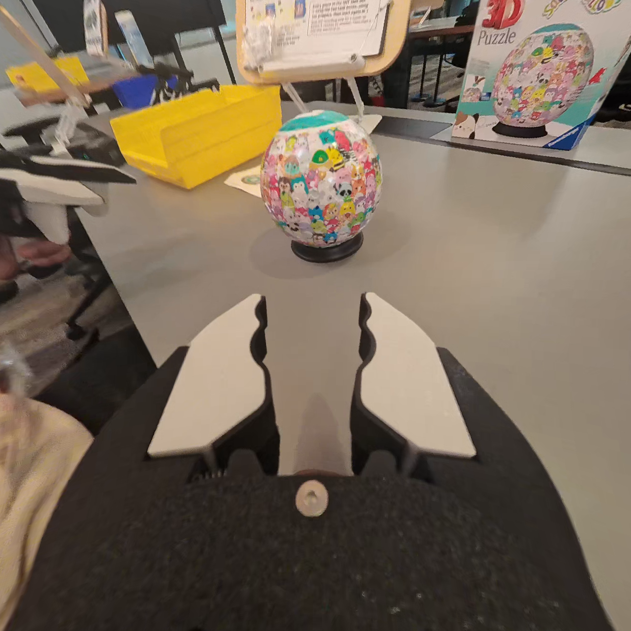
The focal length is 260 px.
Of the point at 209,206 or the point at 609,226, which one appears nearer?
the point at 609,226

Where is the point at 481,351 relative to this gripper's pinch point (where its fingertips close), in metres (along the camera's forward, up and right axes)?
(0.067, -0.038, 0.133)

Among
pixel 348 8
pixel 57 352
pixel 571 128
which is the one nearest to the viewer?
pixel 571 128

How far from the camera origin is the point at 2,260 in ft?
0.88

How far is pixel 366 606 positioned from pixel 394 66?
3292mm

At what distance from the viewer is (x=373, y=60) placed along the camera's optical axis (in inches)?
18.20

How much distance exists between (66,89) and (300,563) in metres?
1.49

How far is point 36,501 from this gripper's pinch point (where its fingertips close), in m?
0.27

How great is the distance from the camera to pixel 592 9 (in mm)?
326

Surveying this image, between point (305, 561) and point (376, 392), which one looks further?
point (376, 392)

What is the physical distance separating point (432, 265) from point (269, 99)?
0.51 m

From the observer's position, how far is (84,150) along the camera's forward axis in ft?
2.34

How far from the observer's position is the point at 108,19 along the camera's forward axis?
255.4 cm

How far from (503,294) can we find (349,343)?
0.15m

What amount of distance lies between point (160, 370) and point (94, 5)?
8.677 ft

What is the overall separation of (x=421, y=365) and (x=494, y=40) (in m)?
0.58

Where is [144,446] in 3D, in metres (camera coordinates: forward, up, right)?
(0.061, -0.030, -0.039)

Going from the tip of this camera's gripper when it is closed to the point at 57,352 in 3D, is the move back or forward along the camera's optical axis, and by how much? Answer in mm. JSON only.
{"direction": "forward", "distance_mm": 1053}

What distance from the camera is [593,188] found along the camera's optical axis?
338mm

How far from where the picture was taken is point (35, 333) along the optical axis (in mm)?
1309

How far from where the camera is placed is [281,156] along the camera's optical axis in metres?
0.23

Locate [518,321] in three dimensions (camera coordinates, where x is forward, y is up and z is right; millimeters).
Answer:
(224, -5, 172)

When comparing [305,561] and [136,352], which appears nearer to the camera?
[305,561]

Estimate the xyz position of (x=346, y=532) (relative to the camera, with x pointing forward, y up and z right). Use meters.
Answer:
(0.045, -0.037, 0.005)

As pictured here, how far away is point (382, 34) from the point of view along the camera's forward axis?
0.44 m

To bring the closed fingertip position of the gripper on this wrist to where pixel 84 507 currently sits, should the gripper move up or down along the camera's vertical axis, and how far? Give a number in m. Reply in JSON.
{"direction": "down", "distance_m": 0.046}

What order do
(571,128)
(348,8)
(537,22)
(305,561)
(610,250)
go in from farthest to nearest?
(348,8)
(571,128)
(537,22)
(610,250)
(305,561)
